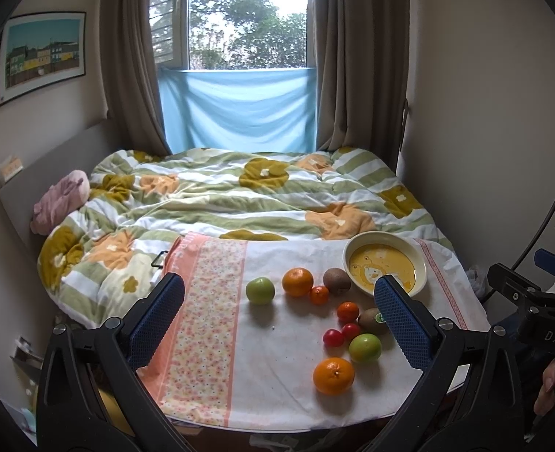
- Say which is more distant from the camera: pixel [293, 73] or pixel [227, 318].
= pixel [293, 73]
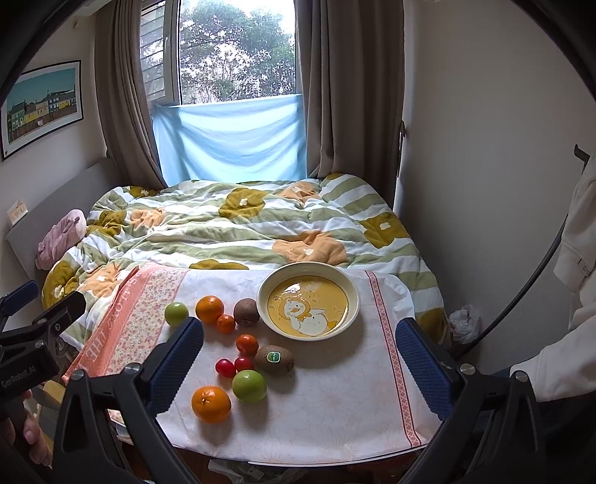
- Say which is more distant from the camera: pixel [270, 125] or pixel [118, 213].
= pixel [270, 125]
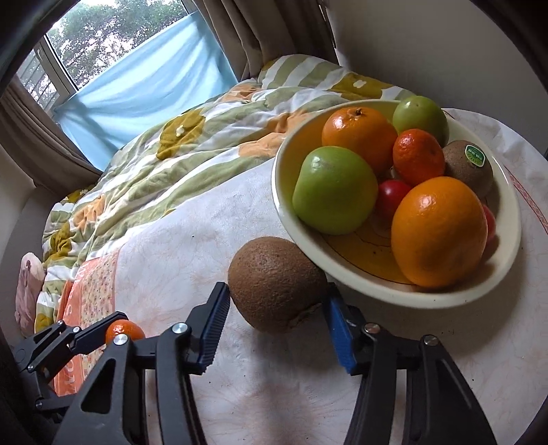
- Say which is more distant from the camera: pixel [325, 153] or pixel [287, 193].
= pixel [287, 193]
